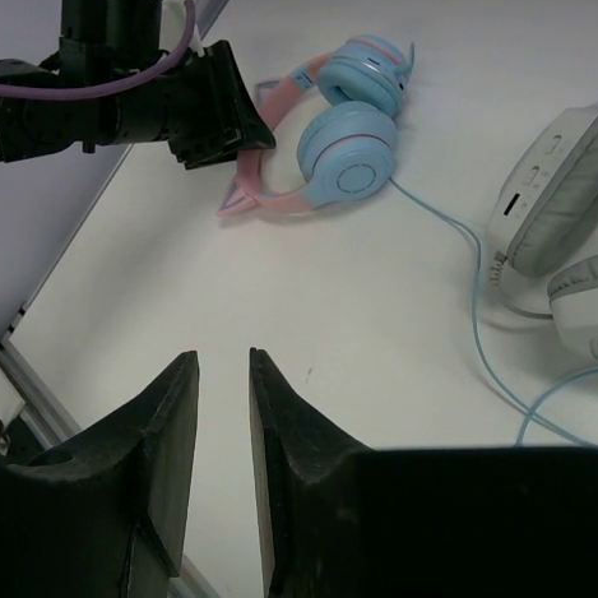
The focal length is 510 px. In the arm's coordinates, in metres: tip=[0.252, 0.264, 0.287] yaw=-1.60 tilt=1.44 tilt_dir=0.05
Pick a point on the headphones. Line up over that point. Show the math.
Headphones: at (347, 145)
Where the gripper would land: (442, 492)
Gap right in the picture ≈ -0.002 m
Gap up in the picture ≈ 0.253 m
Picture right, in the arm's axes = (cos(yaw), sin(yaw)) = (cos(-1.60), sin(-1.60)) = (-0.029, -1.000)
Picture up, in the arm's axes = (-sin(yaw), cos(yaw)) = (1.000, -0.029)
Move = gap right * picture right + gap up * picture up = -0.002 * (-0.029, -1.000) + 0.253 * (1.000, -0.029) = (0.253, -0.005) m
Goal = tip + move = (0.252, 0.264) + (0.253, -0.005) = (0.505, 0.259) m
Distance to move = sqrt(0.253^2 + (-0.005)^2) = 0.253 m
Lined up before the move (within 0.02 m)? 0.253 >= 0.02, so no
